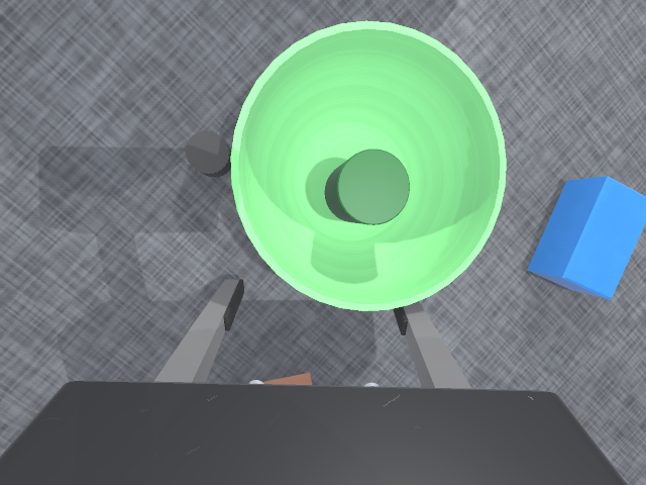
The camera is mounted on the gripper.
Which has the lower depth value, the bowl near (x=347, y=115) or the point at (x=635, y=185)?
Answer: the bowl near (x=347, y=115)
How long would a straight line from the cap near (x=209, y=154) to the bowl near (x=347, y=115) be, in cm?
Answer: about 7.5 centimeters
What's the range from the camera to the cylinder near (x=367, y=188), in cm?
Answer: about 13.9 centimeters
